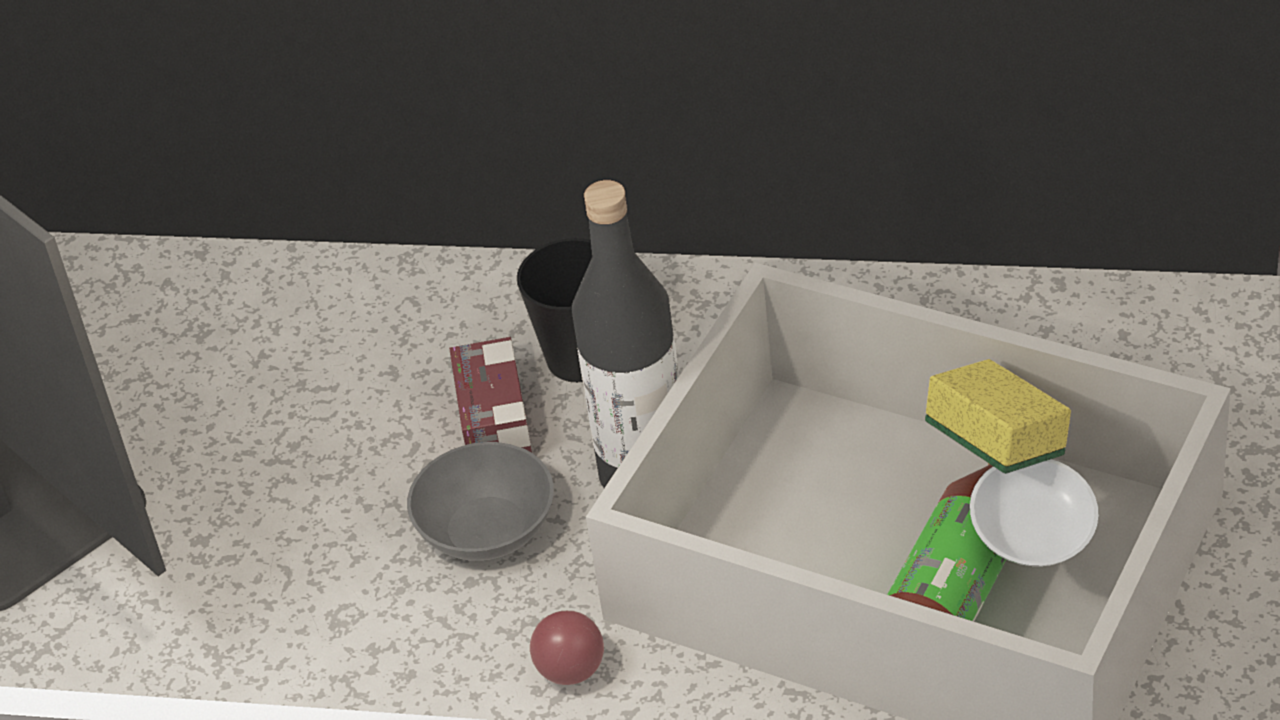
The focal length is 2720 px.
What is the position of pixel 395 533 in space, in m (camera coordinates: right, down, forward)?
(-0.199, 0.141, 2.214)

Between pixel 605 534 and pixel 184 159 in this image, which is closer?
pixel 605 534

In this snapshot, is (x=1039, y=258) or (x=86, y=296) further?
(x=1039, y=258)

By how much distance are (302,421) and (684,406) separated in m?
0.373

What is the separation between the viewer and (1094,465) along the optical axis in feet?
7.153

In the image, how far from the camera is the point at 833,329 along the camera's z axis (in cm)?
221.5

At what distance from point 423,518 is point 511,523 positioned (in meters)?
0.071

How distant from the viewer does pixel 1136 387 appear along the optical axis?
2.098 m

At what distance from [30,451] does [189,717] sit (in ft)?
1.818

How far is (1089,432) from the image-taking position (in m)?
2.157

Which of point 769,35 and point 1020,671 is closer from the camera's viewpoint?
point 1020,671

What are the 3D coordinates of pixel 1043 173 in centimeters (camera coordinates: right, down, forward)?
(38.1, -17.6, 257.5)

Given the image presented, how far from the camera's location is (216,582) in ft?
7.202

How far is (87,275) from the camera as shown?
247.8 cm

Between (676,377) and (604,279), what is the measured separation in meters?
0.126

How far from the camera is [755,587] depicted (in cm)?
200.4

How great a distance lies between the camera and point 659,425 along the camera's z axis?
2.104 meters

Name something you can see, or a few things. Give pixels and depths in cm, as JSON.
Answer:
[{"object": "bowl", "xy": [481, 500], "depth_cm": 222.5}, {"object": "ball", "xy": [566, 647], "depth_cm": 204.5}]
